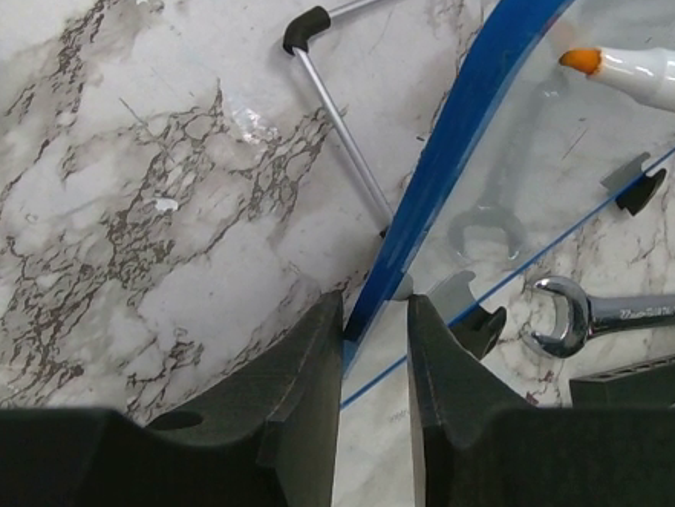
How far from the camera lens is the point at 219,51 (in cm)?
25.9

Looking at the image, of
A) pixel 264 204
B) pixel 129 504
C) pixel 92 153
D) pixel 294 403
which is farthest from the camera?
pixel 264 204

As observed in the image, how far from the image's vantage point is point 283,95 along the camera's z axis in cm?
26.8

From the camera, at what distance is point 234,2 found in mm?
265

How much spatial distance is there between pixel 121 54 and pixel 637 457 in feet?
0.83

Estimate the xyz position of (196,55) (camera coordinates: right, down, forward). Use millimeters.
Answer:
(-58, -83, 255)

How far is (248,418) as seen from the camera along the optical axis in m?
0.08

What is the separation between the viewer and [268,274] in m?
0.25

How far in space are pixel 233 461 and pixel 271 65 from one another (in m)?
0.24

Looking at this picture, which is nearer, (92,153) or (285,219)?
(92,153)

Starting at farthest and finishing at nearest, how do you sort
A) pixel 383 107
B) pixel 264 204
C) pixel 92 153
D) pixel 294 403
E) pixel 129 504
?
pixel 383 107 → pixel 264 204 → pixel 92 153 → pixel 294 403 → pixel 129 504

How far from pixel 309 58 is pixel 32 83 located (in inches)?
4.29

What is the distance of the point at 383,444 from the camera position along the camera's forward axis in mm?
263

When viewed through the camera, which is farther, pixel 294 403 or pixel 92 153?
pixel 92 153

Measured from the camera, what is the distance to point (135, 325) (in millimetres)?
233

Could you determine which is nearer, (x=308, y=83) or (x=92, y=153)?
(x=92, y=153)

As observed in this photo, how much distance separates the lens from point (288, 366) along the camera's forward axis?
0.325ft

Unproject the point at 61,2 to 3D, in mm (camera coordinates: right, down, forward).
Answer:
(-105, -97, 238)

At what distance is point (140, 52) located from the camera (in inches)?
9.70

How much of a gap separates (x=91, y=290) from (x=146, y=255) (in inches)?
0.90

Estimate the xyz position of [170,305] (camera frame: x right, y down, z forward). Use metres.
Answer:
(-0.063, 0.020, 0.238)

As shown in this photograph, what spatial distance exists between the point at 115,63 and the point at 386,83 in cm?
12.0

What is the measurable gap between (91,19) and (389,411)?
202 millimetres
